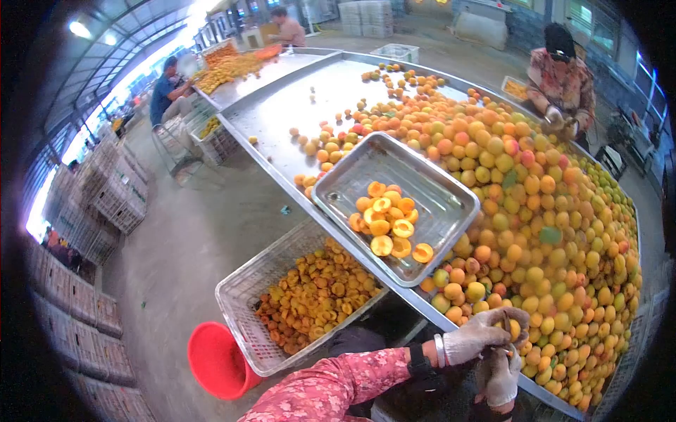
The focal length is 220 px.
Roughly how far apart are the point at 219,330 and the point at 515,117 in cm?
109.4

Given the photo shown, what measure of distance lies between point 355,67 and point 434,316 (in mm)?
1438

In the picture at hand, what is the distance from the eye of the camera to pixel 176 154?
1558 mm

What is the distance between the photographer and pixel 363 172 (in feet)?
1.885

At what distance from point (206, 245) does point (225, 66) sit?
2148 millimetres

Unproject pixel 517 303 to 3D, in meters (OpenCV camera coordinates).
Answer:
(0.381, 0.228, 0.345)

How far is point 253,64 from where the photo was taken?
5.701 ft

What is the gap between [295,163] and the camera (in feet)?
2.411

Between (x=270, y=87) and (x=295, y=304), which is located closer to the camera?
(x=295, y=304)

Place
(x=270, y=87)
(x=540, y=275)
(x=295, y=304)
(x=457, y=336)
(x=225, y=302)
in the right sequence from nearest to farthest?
(x=457, y=336)
(x=540, y=275)
(x=225, y=302)
(x=295, y=304)
(x=270, y=87)

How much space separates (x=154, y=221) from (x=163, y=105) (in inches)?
51.68

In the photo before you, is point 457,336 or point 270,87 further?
point 270,87

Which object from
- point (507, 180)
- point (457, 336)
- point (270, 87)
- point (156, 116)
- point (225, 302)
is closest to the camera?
point (457, 336)

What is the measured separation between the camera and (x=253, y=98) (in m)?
1.161

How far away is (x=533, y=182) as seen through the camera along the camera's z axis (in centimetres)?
34.7

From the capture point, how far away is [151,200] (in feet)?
4.107

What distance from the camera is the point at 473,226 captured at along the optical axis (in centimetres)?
43.3

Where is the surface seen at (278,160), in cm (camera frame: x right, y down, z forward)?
(-26.7, -16.1, 75.8)

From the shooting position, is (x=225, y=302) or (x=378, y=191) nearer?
(x=378, y=191)

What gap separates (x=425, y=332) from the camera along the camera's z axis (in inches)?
18.16

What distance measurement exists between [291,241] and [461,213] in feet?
1.807

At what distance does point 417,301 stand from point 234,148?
154.8cm

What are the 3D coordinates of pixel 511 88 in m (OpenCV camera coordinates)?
(1.385, -0.997, 1.271)
